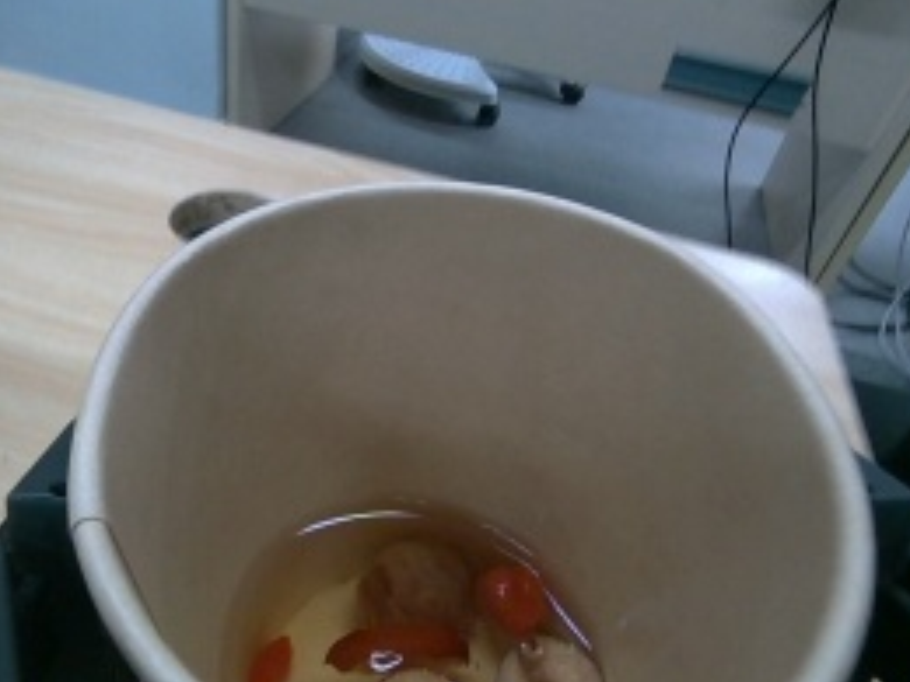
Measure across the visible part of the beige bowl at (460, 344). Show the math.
Physical size ≈ 7.2 cm
Opposite edges: (71, 480), (859, 480)
Size in pixels = 859 - 71 = 788 px
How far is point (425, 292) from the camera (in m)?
0.112
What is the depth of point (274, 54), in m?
1.643
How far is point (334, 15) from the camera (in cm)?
138.6
